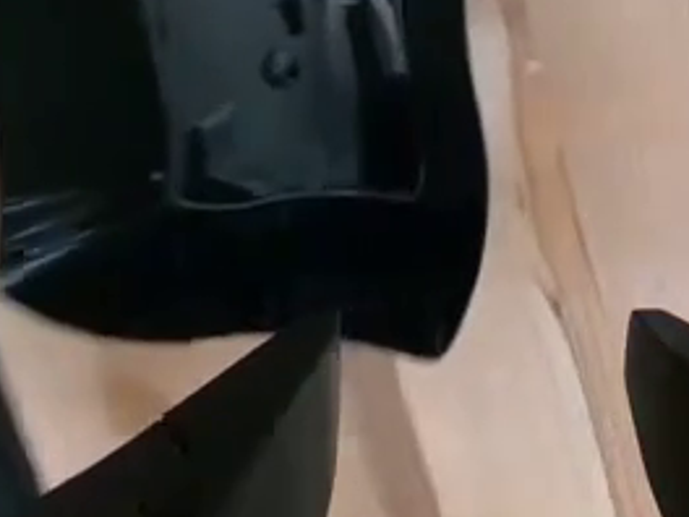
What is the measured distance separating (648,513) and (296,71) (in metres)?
0.11

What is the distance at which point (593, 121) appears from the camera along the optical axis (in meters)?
0.15

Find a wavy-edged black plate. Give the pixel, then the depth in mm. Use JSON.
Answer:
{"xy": [230, 69], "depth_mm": 139}

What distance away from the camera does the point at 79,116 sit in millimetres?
147

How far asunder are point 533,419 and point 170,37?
0.332 ft

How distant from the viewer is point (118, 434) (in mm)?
204

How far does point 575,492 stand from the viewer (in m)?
0.17

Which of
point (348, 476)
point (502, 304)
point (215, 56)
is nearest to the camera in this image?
point (215, 56)

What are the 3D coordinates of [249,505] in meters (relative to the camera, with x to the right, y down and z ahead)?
(-0.007, 0.019, 0.069)

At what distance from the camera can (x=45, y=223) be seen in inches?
6.04

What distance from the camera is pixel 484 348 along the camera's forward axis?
171 mm

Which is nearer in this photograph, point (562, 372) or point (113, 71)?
point (113, 71)

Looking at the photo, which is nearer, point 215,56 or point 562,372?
point 215,56

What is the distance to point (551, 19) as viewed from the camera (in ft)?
0.49

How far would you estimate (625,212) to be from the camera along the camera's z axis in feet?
0.51

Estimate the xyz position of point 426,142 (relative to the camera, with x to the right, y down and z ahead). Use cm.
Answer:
(1.3, -1.8, 13.1)

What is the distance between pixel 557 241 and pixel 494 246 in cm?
1.2

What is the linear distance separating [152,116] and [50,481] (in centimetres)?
11.0
